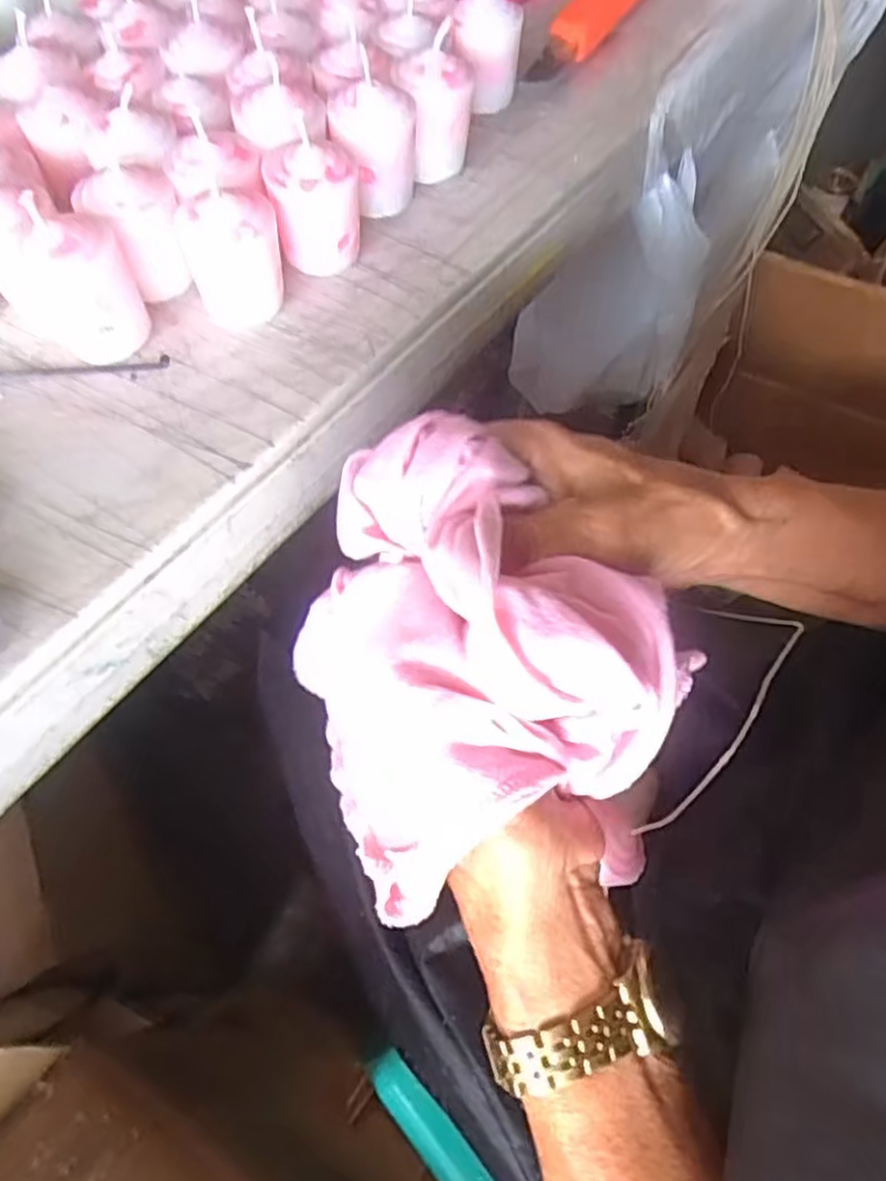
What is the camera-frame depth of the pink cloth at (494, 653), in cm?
21.3
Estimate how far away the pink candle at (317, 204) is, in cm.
30.6
